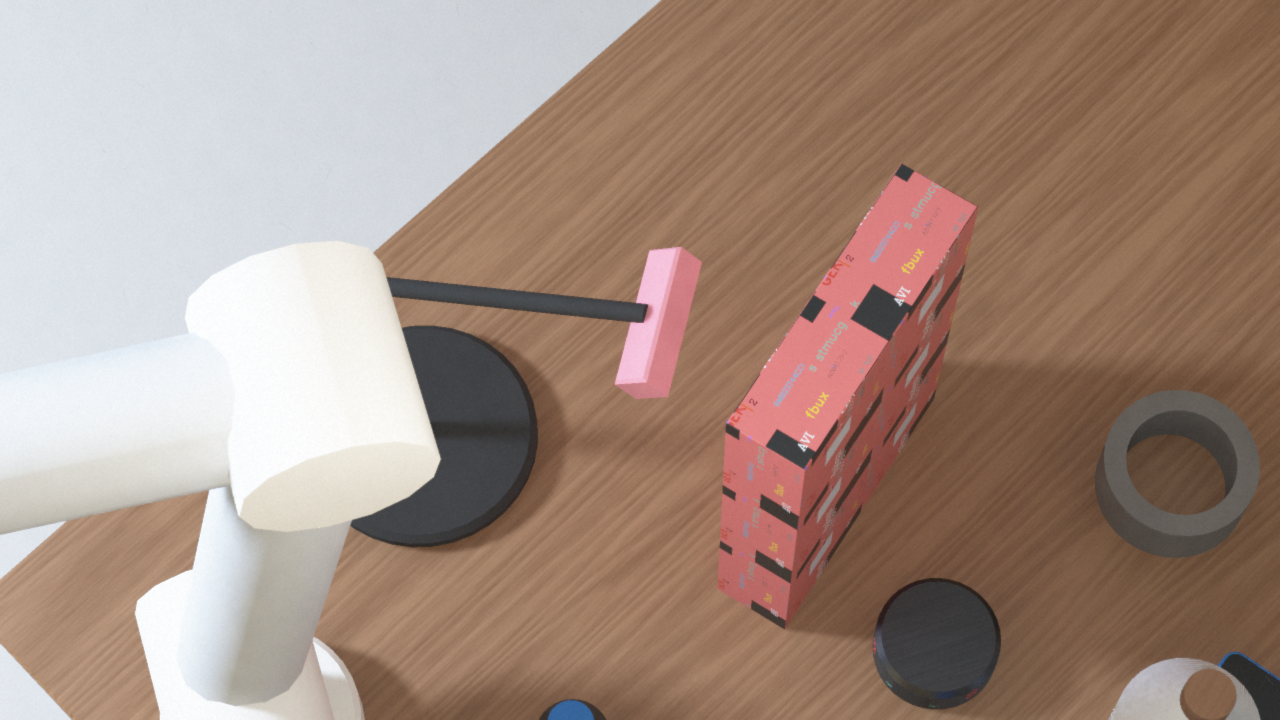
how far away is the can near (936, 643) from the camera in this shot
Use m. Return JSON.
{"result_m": 1.99}
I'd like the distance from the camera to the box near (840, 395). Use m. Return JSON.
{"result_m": 1.74}
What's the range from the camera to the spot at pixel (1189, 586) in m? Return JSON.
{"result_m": 2.04}
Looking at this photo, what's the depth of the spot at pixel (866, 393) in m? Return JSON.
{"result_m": 1.78}
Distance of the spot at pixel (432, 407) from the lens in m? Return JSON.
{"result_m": 2.07}
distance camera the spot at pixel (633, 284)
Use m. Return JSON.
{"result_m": 2.13}
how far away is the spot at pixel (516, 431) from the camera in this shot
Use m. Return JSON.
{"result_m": 2.07}
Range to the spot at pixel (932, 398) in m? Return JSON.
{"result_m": 2.08}
